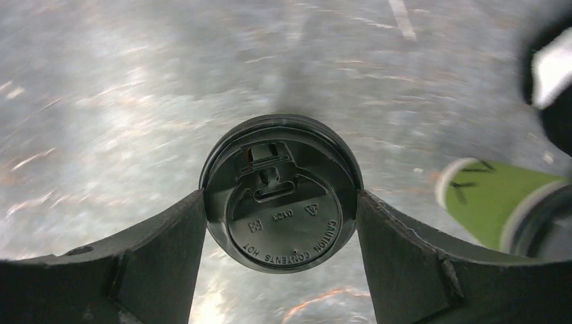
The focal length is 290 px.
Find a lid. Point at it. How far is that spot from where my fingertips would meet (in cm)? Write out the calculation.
Where the fingertips would meet: pixel (281, 195), depth: about 15.0 cm
Lid: pixel (280, 177), depth: about 14.4 cm
Forward = object depth - fingertip depth = 14.4 - 15.0 = -0.6 cm
Right of the fingertips: about 0.0 cm
Down from the fingertips: about -1.0 cm
Distance = sqrt(forward^2 + right^2 + down^2) = sqrt((-0.6)^2 + 0.0^2 + (-1.0)^2) = 1.2 cm
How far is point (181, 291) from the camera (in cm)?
10.6
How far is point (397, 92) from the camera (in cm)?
26.2
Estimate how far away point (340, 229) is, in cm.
15.4
